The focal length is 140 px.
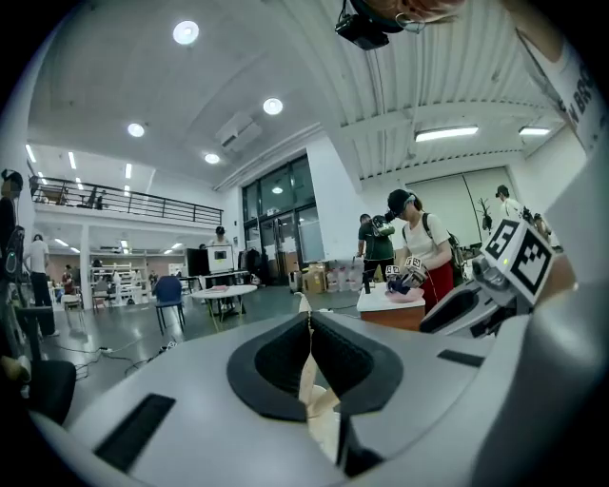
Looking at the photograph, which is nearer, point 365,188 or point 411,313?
point 411,313

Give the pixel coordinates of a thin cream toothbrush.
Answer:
[306, 379]

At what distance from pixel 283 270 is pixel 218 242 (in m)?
2.508

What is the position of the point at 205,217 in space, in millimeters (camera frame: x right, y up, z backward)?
(-4203, 998, -5195)

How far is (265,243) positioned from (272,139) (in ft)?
12.481

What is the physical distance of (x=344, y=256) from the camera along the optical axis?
3.516 metres

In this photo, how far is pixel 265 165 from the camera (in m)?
4.746

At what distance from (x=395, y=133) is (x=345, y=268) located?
9.201ft

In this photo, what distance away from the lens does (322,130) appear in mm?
3717

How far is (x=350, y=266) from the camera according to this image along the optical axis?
3.171 meters

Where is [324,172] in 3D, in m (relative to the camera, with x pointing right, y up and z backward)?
(0.511, 1.975, -3.858)

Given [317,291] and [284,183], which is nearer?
[317,291]

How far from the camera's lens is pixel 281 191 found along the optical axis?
16.225 feet

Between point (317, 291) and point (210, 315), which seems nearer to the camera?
point (210, 315)

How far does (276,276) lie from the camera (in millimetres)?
4796

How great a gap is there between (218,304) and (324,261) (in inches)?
98.80

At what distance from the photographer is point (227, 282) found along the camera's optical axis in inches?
93.10

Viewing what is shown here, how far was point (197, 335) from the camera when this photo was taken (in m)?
1.382
